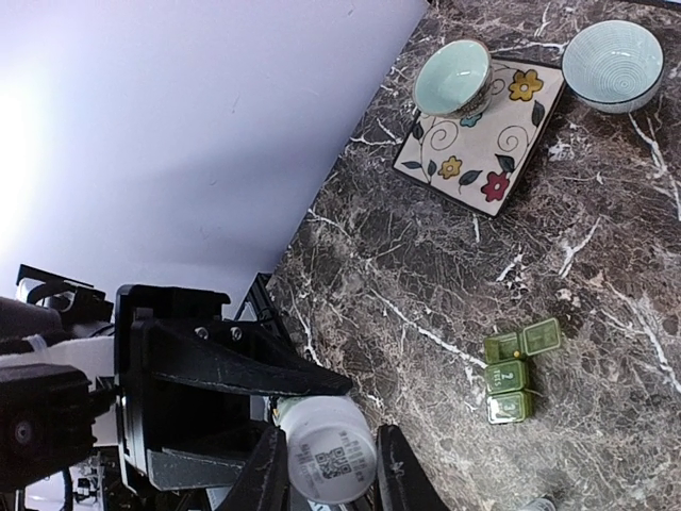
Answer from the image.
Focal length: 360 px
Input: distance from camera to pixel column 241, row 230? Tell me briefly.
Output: The camera is 72.9cm from pixel column 241, row 230.
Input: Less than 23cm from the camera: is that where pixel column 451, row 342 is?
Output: No.
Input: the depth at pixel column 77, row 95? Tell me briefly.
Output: Somewhere near 47.4cm.
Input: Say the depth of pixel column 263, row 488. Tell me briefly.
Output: Looks like 6.3cm.
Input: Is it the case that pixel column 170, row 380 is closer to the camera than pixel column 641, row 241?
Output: Yes.
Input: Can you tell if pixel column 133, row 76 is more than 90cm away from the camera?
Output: No.
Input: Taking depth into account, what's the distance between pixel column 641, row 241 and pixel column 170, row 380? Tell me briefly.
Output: About 36.9cm.
